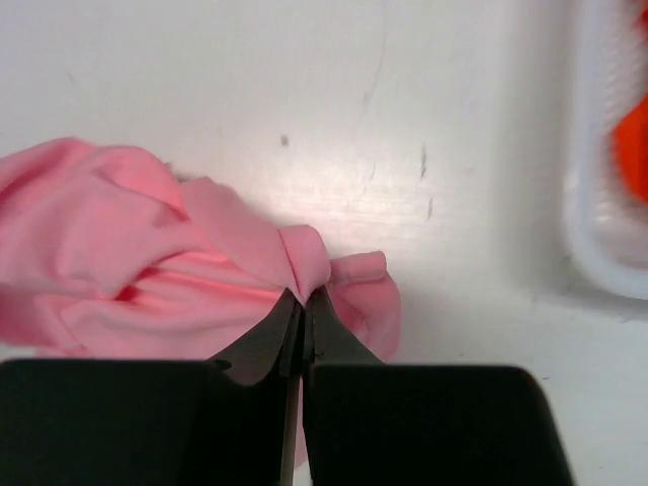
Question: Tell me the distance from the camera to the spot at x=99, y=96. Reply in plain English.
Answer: I'd estimate 326mm.

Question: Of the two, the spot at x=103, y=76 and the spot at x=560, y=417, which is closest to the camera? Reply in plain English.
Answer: the spot at x=560, y=417

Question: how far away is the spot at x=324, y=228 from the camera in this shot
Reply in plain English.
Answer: About 303mm from the camera.

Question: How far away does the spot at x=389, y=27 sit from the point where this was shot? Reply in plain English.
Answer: That's 292mm.

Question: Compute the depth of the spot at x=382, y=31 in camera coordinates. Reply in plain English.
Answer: 293mm.

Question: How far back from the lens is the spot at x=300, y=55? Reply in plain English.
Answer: It's roughly 302mm from the lens.

